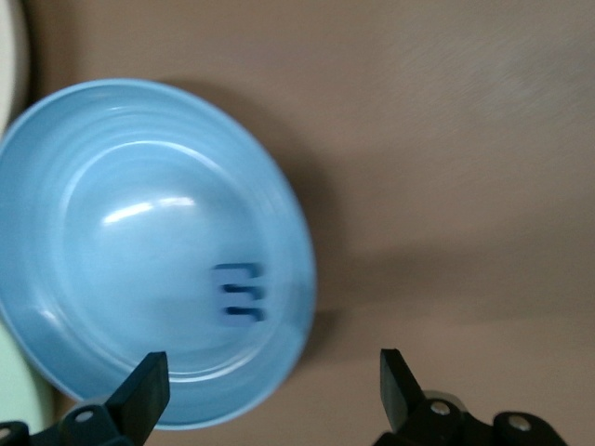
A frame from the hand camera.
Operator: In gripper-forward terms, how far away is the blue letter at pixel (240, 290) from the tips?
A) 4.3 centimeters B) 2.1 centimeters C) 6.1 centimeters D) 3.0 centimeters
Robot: A
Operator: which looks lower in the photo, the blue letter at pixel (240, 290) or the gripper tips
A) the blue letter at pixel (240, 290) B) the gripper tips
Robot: B
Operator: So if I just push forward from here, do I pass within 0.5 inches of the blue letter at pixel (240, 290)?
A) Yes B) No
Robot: B
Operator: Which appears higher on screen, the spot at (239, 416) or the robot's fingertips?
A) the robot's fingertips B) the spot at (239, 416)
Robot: A
